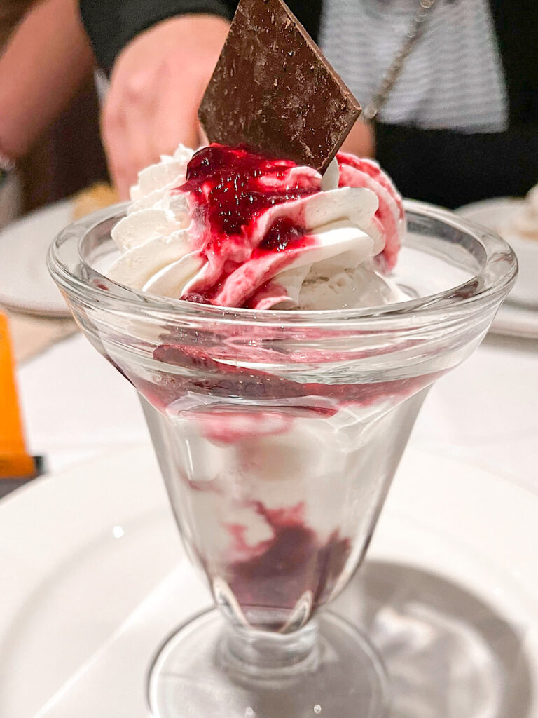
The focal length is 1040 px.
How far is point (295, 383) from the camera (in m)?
0.207
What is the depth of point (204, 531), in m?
0.253
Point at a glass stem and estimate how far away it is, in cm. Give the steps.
Location: (269, 651)
Endpoints: (218, 653), (317, 650)
Size in pixels = sqrt((317 - 218)**2 + (653 - 650)**2) = 99 px
Real size ~ 2.7 cm
Depth = focal length * real size / size in pixels = 1040 * 2.7 / 99 = 28.4 cm
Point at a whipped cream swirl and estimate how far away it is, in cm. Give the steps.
Location: (261, 231)
Endpoints: (115, 227), (401, 235)
Size in pixels = sqrt((401 - 115)**2 + (235 - 227)**2) = 286 px
Real size ~ 6.2 cm
Depth = focal length * real size / size in pixels = 1040 * 6.2 / 286 = 22.5 cm
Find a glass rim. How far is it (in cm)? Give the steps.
Location: (366, 318)
Endpoints: (54, 278), (513, 282)
Size in pixels = sqrt((513 - 54)**2 + (282 - 278)**2) = 459 px
Real size ~ 9.4 cm
Depth = focal length * real size / size in pixels = 1040 * 9.4 / 459 = 21.3 cm
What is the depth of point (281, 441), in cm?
22.2
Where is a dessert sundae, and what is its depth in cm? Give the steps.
Location: (255, 409)
Endpoints: (247, 151), (283, 628)
Size in pixels = sqrt((283 - 247)**2 + (628 - 151)**2) = 478 px
Real size ~ 10.5 cm
Depth = focal length * real size / size in pixels = 1040 * 10.5 / 478 = 22.8 cm
